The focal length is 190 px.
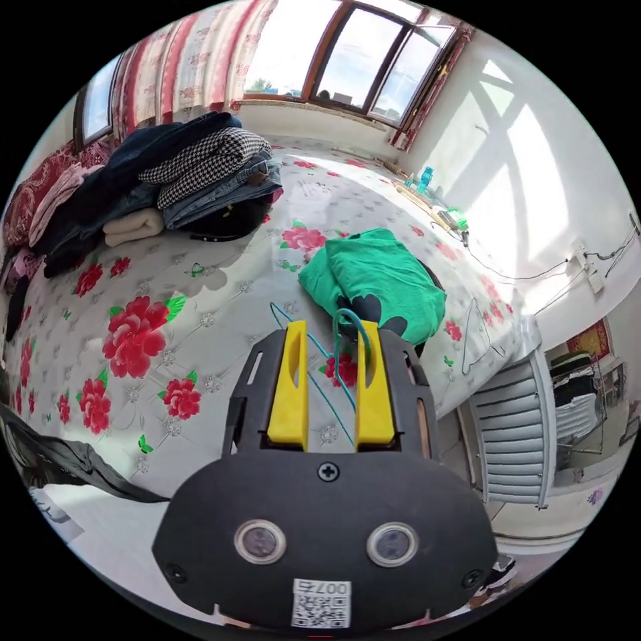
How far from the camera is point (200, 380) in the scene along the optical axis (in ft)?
0.99

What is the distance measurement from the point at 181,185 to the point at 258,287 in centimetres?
31.9

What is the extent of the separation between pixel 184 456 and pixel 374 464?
14.73 inches

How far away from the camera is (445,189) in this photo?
3.325ft

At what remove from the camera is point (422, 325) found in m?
0.34

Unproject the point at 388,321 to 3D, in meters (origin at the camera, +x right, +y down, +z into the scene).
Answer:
(0.122, -0.010, 0.332)

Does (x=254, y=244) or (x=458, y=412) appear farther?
(x=458, y=412)

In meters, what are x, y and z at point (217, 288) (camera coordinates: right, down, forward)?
(-0.245, -0.090, 0.394)

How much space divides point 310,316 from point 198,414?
12.16 inches

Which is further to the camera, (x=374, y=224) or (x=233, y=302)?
(x=374, y=224)

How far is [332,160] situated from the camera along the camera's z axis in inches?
39.40

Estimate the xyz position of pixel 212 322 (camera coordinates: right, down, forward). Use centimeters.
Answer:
(-23.1, -1.0, 35.7)

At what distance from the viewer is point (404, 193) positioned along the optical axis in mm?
983

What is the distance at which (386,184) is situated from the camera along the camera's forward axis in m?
1.00

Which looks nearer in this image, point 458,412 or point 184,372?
point 184,372

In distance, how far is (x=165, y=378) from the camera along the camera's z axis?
282mm

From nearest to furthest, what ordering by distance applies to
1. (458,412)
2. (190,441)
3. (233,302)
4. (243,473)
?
(243,473), (190,441), (233,302), (458,412)

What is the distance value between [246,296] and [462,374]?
0.65 meters

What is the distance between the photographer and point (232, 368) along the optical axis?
33.0 cm

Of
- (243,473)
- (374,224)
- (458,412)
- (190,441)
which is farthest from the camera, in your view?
(458,412)

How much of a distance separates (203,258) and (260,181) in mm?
242

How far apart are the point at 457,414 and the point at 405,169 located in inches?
86.57

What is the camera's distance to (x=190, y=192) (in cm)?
30.5
